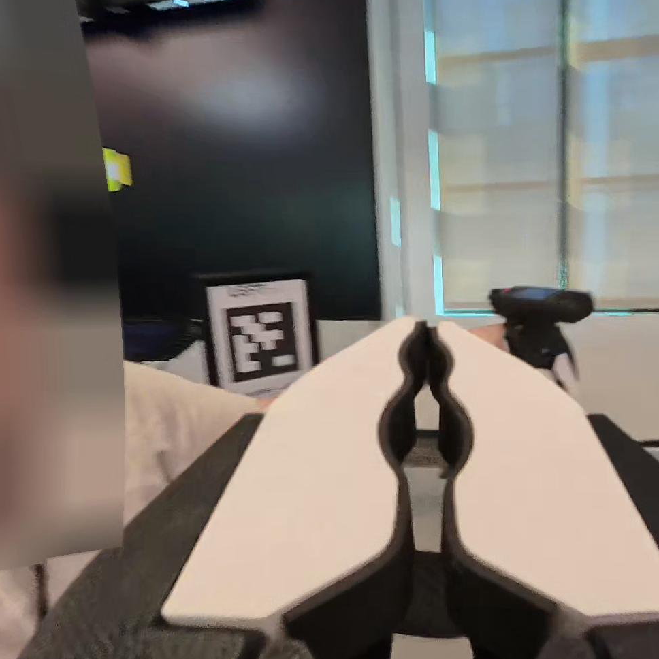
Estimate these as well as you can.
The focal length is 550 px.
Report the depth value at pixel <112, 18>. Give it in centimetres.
190.1
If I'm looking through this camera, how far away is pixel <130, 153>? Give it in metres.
1.943
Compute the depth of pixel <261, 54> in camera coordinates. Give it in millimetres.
1727
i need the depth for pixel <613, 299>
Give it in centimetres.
276.1
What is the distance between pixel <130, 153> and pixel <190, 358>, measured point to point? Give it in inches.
27.4
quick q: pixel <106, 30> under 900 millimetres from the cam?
no
